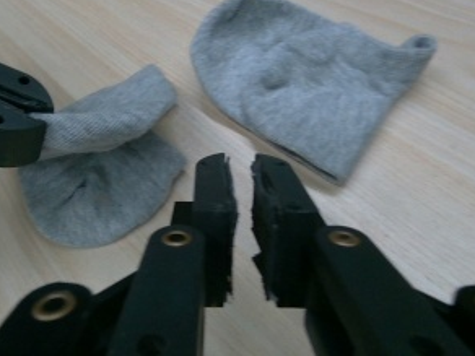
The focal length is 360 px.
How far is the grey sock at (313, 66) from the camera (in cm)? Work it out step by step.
Real size ~ 9.2 cm
Opposite edges: (218, 7), (386, 111)
Size in pixels = sqrt((386 - 218)**2 + (111 - 7)**2) = 198 px
Distance = focal length * real size / size in pixels = 360 * 9.2 / 198 = 16.7 cm
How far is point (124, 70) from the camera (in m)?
0.199
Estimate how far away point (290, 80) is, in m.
0.165
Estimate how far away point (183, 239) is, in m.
0.068
